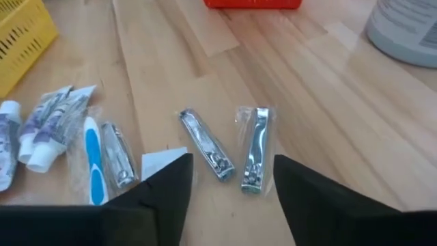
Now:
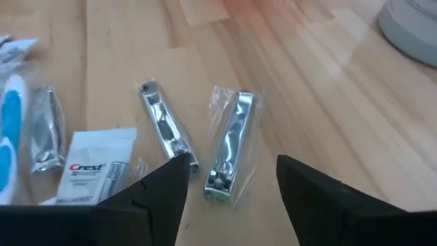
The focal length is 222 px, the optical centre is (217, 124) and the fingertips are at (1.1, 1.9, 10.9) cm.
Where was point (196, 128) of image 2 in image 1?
[228, 141]
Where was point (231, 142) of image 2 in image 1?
[256, 148]
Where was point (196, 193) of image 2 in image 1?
[235, 189]
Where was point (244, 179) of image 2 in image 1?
[270, 175]
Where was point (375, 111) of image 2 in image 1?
[369, 109]
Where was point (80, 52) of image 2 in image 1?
[127, 91]
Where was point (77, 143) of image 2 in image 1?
[145, 162]
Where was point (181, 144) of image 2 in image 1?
[219, 155]
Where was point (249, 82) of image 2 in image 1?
[263, 99]
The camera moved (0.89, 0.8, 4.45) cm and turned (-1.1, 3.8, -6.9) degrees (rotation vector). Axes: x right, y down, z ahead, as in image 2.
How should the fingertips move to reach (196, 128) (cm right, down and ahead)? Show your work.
Same point in image 1: (228, 141)
Lens distortion: small, but the shift is too small to rely on once the turn is undone
Depth by eye ≈ 14.7 cm
Right of the camera = (x - centre x) × depth / focal length = (196 - 217) × 14.7 / 222 = -1.4 cm
Down from the camera = (y - centre y) × depth / focal length = (128 - 124) × 14.7 / 222 = 0.3 cm
From the fingertips = (right, down, depth) - fingertips = (-1.4, 0.3, 14.7) - (1.1, 1.9, 10.9) = (-2.5, -1.6, 3.8) cm
Would closing now pinch that exact spot? no
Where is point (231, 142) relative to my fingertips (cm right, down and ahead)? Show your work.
Same point in image 1: (256, 148)
Lens distortion: small
Without the rotation = (256, 148) rotated by (1.1, -3.8, 6.9) degrees = (238, 147)
Disparity in x = 238 - 231 = 7 px, too small to triangulate
Depth by eye ≈ 13.1 cm
Right of the camera = (x - centre x) × depth / focal length = (231 - 217) × 13.1 / 222 = 0.8 cm
Down from the camera = (y - centre y) × depth / focal length = (142 - 124) × 13.1 / 222 = 1.1 cm
From the fingertips = (right, down, depth) - fingertips = (0.8, 1.1, 13.1) - (1.1, 1.9, 10.9) = (-0.3, -0.8, 2.2) cm
Would closing now pinch that exact spot? no
